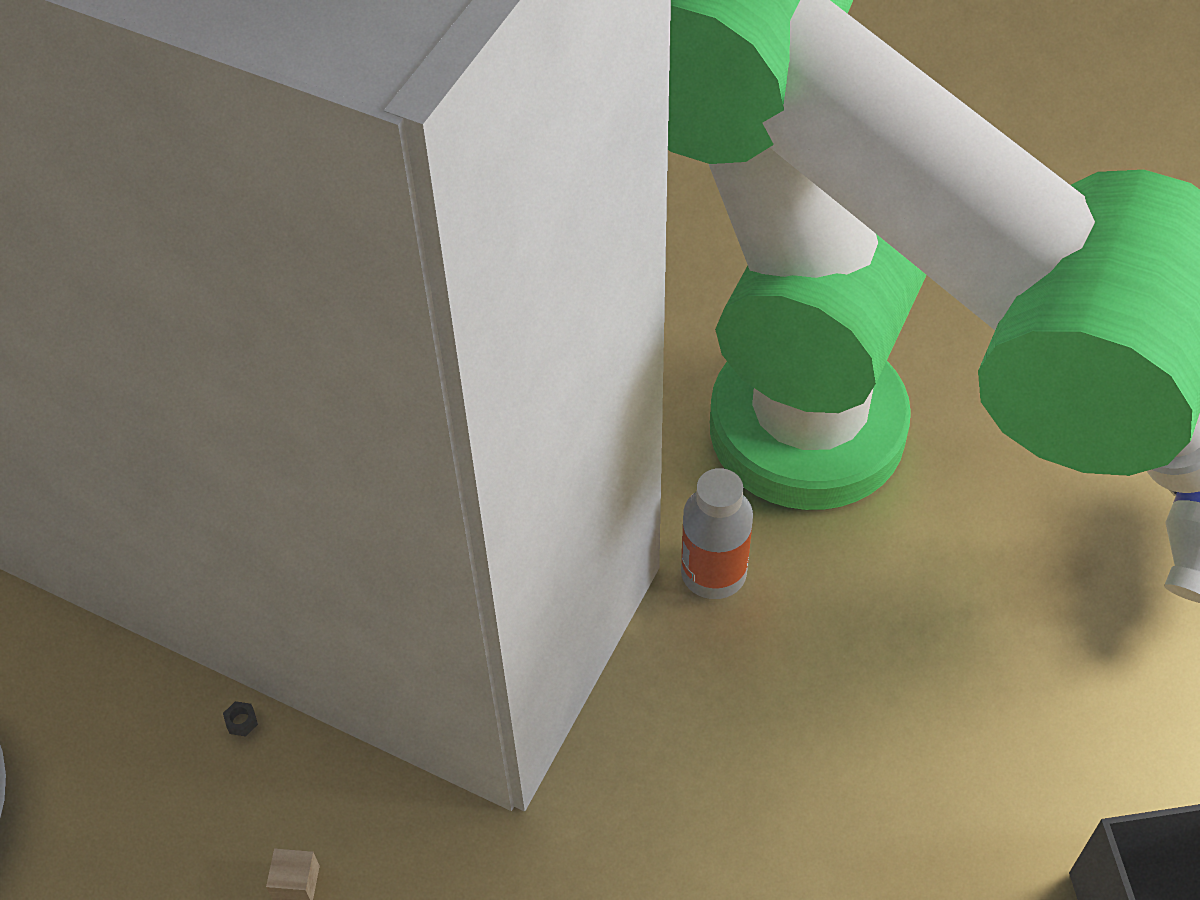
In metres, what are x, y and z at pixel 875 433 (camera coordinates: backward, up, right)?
(-1.168, 0.012, 0.196)

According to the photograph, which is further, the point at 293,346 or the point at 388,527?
the point at 388,527

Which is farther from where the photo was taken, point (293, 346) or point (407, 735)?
point (407, 735)

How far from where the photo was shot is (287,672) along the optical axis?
1043 millimetres

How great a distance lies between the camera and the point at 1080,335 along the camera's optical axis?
79.6 cm

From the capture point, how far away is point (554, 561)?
899 mm

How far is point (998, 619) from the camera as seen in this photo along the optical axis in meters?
1.120

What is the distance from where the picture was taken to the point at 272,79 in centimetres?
56.9

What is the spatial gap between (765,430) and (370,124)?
64.8 cm

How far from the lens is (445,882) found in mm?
1023

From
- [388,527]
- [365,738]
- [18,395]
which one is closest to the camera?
[388,527]

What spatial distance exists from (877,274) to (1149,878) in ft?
1.345

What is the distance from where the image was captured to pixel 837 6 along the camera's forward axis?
907mm

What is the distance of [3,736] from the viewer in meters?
1.085

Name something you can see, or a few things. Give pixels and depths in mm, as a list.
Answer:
- block (292,875): 1002 mm
- bottle (716,535): 1070 mm

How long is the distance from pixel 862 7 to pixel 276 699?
0.818 meters

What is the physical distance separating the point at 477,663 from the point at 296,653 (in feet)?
0.562

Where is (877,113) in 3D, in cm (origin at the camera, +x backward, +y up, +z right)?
(-86.8, 17.8, 14.7)
